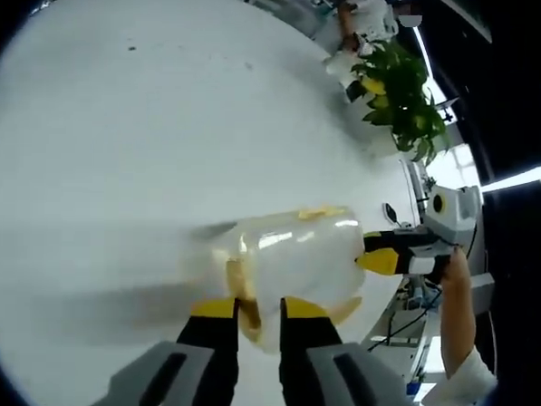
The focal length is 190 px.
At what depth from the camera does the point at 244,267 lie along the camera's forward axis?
109mm

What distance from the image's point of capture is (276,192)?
0.25 metres

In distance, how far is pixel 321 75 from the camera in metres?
0.53

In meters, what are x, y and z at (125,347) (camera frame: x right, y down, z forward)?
(-0.128, 0.129, 0.094)

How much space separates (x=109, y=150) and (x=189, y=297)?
0.16 metres

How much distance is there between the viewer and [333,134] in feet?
1.36

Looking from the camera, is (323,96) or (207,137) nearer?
(207,137)

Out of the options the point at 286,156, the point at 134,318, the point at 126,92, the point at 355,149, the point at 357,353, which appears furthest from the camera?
the point at 355,149

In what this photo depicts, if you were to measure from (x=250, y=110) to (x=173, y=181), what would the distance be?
0.538 feet

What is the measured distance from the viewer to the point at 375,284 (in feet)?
1.29

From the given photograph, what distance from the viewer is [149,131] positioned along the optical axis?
16.2cm

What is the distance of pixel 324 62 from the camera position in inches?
22.69

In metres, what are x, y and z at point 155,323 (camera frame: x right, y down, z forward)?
(-0.101, 0.107, 0.122)

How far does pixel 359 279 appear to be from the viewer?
0.629ft

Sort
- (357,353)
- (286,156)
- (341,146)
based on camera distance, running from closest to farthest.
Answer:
(357,353) < (286,156) < (341,146)

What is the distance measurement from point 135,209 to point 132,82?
0.17 metres

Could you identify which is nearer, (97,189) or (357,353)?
(357,353)

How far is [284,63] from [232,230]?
0.44 meters

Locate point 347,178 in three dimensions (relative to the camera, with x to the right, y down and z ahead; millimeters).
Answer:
(171, -56, 398)

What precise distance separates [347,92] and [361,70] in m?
0.23

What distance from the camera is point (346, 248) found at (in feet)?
0.58

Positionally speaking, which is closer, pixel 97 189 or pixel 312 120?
pixel 97 189

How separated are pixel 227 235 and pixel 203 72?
24.1 cm
